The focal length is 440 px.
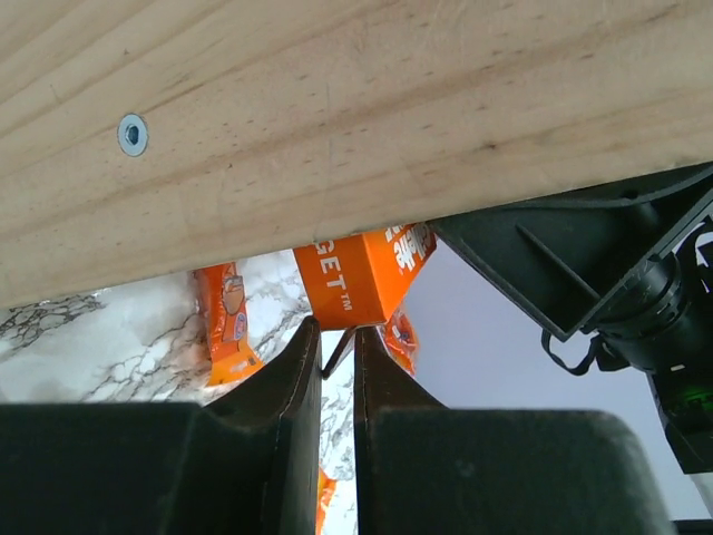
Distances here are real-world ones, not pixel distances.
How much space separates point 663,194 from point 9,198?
0.775 ft

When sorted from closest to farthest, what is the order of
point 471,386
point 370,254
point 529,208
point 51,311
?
1. point 370,254
2. point 529,208
3. point 51,311
4. point 471,386

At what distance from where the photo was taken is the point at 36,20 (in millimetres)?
112

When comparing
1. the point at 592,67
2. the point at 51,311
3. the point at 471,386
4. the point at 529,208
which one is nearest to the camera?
the point at 592,67

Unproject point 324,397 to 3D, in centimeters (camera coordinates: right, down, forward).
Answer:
(-4.3, 15.4, 54.0)

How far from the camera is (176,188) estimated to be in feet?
0.34

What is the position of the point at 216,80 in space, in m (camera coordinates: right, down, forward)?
(-0.031, -0.041, 0.093)

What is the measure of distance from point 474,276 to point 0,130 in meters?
0.74

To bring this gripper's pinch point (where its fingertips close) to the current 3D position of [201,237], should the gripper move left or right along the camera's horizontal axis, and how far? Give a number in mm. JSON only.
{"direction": "left", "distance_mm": 31}

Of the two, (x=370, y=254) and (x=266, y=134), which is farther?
(x=370, y=254)

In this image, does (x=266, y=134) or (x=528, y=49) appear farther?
(x=266, y=134)

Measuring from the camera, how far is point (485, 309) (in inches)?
31.24

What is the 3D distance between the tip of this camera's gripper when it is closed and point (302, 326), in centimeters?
1.9

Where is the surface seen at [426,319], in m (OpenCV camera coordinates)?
(0.127, 0.088, 0.830)

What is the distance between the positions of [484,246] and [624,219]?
0.07 meters

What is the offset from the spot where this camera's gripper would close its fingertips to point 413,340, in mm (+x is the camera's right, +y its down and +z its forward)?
(98, 96, 590)

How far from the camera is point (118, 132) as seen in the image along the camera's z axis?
10.7 cm

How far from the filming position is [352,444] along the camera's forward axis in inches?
22.78

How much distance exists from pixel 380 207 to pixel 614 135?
40 mm

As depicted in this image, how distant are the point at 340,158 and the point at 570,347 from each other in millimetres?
757

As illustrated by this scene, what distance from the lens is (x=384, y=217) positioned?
8.4 cm

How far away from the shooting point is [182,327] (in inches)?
14.30

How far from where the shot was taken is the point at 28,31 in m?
0.11

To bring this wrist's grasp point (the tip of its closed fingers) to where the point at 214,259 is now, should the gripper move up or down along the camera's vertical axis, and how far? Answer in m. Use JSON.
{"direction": "up", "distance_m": 0.022}

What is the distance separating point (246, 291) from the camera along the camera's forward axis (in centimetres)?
44.1
